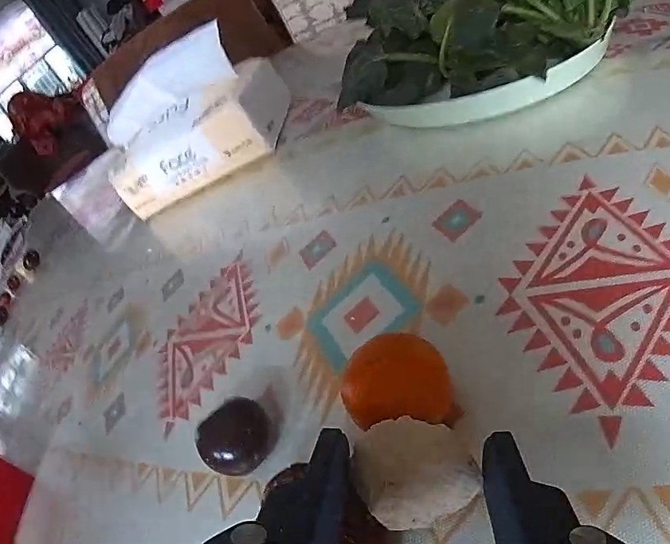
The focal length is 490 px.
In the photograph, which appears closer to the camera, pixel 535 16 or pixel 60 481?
pixel 535 16

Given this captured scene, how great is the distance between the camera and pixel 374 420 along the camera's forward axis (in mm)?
133

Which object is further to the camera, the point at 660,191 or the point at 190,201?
the point at 190,201

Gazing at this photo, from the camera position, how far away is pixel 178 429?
0.21 meters

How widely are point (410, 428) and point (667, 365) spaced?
0.255ft

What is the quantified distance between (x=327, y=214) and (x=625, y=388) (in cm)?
17.4

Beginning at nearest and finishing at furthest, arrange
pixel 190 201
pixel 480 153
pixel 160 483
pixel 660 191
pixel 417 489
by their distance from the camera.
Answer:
1. pixel 417 489
2. pixel 660 191
3. pixel 160 483
4. pixel 480 153
5. pixel 190 201

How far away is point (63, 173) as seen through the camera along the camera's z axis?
3.20 meters

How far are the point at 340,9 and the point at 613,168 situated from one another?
2.260ft

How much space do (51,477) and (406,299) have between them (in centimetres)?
24.1

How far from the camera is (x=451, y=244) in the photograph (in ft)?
0.64

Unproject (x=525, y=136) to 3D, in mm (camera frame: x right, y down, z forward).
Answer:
(90, -67, 218)

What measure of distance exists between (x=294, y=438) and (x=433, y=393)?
0.06 metres

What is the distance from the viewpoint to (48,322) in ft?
1.33

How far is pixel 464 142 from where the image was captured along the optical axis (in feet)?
0.79

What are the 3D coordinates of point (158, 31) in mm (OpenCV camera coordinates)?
(-350, -461, 818)

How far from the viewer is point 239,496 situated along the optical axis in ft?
0.55

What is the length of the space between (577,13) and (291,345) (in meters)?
0.22

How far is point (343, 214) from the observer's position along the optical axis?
0.25 meters

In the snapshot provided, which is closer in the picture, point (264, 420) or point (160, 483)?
point (264, 420)

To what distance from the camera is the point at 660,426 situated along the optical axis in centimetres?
10.6

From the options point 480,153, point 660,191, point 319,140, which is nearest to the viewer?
point 660,191

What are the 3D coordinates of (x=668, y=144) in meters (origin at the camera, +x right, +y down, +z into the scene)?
(0.139, -0.058, 0.168)
